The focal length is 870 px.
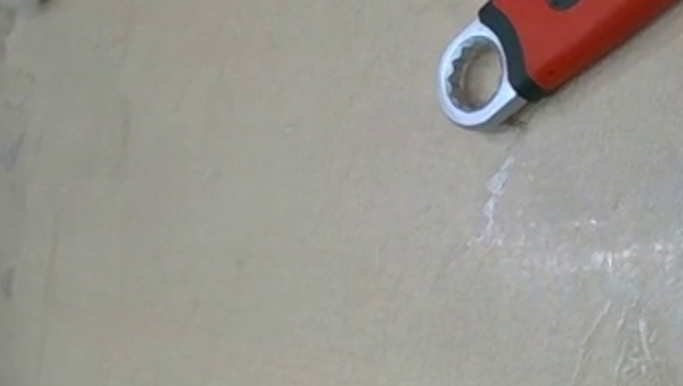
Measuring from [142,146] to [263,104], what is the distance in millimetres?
88

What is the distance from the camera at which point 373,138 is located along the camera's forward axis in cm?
29.6

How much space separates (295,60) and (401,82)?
5.8cm

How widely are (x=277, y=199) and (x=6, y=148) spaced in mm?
251

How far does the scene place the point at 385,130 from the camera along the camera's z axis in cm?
29.2

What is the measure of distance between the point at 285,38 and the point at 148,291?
0.131 meters

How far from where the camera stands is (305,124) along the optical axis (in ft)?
1.060

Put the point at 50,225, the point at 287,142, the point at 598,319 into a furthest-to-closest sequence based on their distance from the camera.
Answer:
1. the point at 50,225
2. the point at 287,142
3. the point at 598,319

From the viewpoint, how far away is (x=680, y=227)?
0.208 meters

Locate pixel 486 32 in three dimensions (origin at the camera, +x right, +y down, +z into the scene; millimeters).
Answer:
(43, -47, 249)

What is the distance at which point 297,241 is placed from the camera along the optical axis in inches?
12.60

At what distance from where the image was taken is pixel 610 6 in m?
0.214

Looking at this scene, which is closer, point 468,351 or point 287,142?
point 468,351

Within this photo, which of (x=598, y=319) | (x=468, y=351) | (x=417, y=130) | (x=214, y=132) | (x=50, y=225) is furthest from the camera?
(x=50, y=225)

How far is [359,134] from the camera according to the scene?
0.301m

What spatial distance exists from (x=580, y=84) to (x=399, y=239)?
81 millimetres

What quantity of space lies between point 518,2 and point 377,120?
0.244ft

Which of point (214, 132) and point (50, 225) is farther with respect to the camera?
point (50, 225)

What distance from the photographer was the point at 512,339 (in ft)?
0.801

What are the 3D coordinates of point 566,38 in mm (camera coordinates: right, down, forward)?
(60, -41, 224)

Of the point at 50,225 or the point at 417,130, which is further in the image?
the point at 50,225

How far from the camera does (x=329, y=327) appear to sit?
303 millimetres

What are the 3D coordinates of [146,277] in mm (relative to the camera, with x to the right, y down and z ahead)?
(-83, 37, 395)
